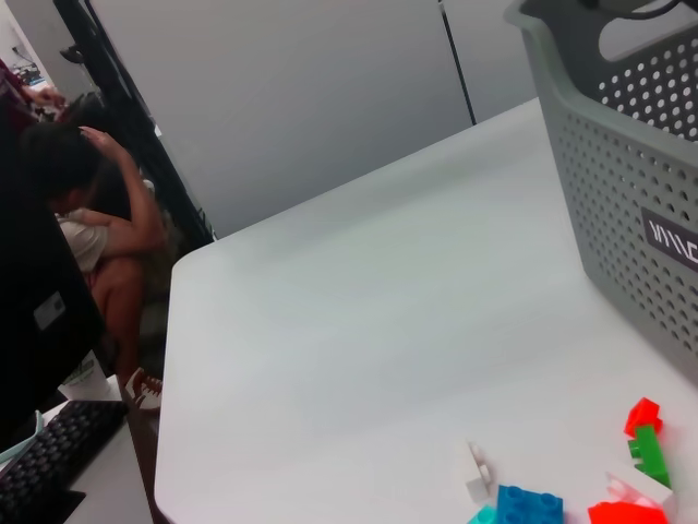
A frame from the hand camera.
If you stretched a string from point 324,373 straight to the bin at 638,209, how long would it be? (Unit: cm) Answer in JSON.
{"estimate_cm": 25.8}
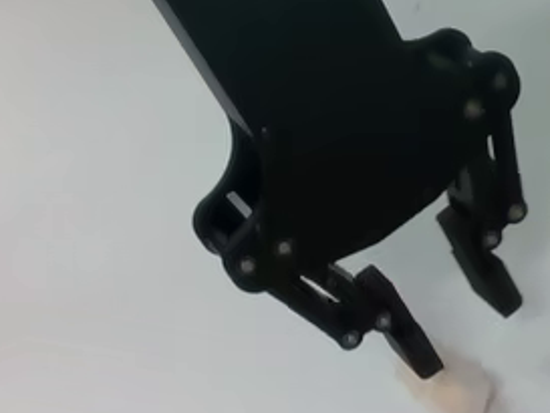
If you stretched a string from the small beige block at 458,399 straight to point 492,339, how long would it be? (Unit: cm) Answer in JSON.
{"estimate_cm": 3.2}
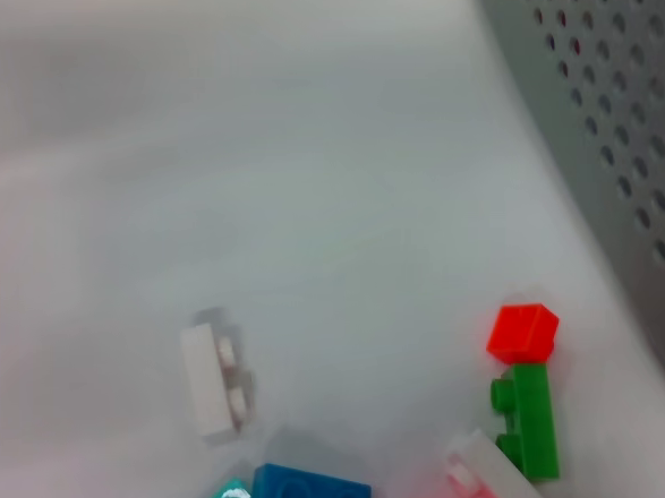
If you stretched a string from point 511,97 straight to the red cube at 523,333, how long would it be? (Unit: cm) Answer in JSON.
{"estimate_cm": 9.0}
